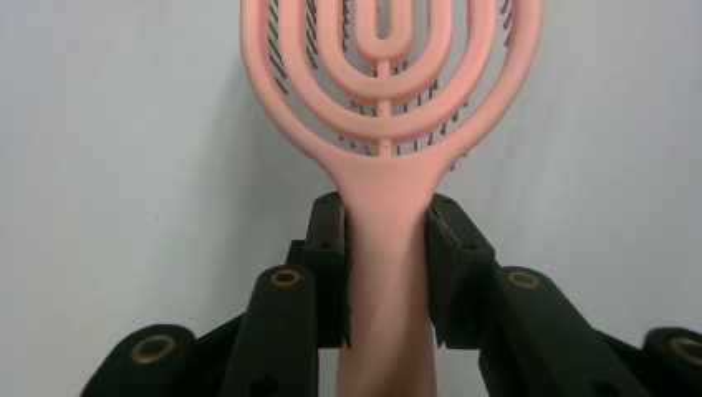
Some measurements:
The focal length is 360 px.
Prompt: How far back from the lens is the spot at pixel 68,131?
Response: About 0.187 m.

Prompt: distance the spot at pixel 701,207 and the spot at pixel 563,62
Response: About 0.081 m.

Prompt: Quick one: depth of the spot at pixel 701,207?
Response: About 0.144 m.

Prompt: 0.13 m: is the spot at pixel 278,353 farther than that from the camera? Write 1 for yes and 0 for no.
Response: 0

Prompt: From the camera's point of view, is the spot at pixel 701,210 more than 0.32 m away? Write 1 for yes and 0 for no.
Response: 0

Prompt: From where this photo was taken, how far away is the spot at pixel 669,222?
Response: About 0.145 m.

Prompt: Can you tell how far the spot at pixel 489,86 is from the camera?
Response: About 0.165 m.

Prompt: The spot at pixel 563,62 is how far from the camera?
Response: About 0.159 m.

